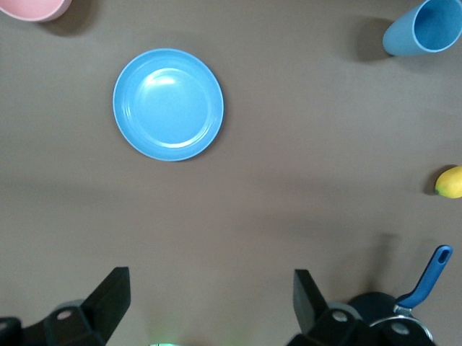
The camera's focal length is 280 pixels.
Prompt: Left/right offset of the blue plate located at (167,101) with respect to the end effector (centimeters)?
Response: left 10.6cm

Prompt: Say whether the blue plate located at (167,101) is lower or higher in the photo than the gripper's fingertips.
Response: higher

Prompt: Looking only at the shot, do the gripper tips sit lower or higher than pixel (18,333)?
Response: higher

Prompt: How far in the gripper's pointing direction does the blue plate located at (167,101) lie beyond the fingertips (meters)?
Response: 0.374m

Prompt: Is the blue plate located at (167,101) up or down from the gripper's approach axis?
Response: up

